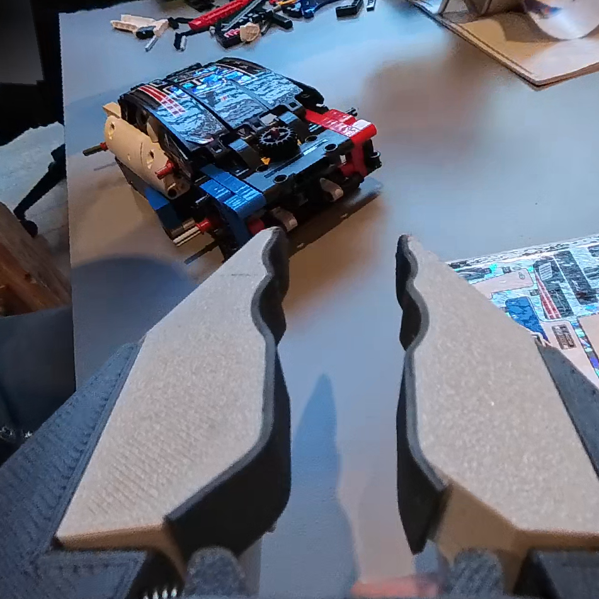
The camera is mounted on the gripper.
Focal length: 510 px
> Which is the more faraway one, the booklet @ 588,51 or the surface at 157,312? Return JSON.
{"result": "booklet @ 588,51"}
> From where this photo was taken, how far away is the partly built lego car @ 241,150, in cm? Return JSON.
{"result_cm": 26.5}
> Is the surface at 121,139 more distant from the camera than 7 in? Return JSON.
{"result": true}
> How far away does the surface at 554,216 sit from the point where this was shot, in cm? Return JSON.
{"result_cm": 24.7}
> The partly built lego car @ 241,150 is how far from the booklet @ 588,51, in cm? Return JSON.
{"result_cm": 27.6}
